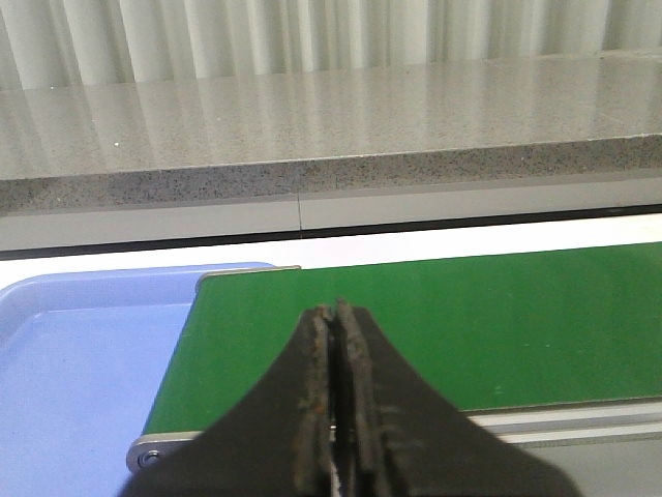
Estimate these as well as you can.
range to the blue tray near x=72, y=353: 403 mm
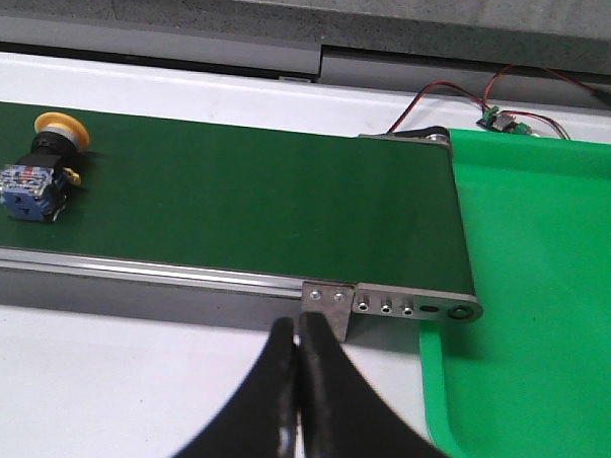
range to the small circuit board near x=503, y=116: 484 mm
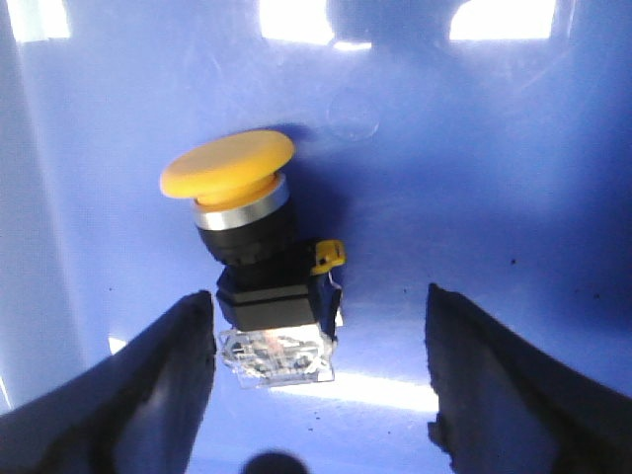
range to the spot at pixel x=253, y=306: 127 mm
